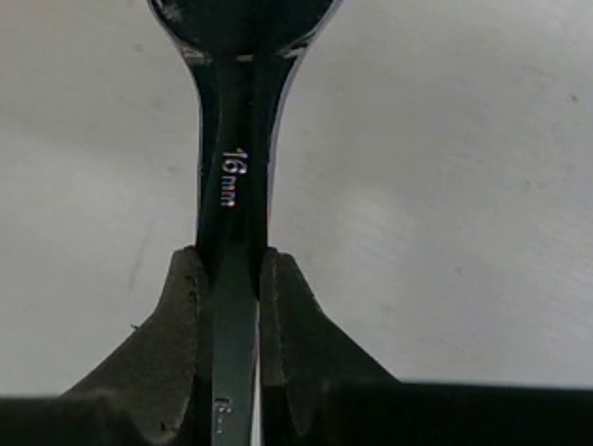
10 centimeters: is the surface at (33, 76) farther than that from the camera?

yes

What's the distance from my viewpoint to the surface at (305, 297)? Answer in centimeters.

11.4

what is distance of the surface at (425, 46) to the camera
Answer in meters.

0.234

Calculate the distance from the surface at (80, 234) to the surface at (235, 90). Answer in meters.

0.172

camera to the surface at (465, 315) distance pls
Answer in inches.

10.2

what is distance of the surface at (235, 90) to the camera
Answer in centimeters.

12.2

